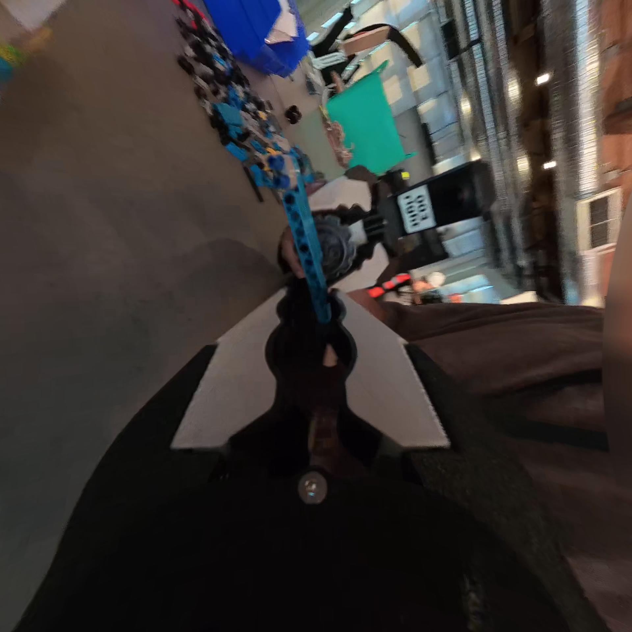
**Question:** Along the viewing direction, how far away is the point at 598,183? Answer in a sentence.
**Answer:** The distance between the lens and the point at 598,183 is 2.843 metres.

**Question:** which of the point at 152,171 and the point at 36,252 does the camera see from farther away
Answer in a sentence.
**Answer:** Of the point at 152,171 and the point at 36,252, the more remote from the camera is the point at 152,171.

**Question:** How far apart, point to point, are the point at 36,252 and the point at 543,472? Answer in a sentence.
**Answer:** The vector from the point at 36,252 to the point at 543,472 has a length of 0.390 metres.

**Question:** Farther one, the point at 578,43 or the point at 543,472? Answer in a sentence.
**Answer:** Checking the point at 578,43 against the point at 543,472, the farther from the camera turns out to be the point at 578,43.

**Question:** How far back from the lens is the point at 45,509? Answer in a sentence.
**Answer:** The range from the camera to the point at 45,509 is 0.109 metres.

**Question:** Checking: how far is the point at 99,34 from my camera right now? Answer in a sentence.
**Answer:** The point at 99,34 appears at a camera distance of 0.207 metres.

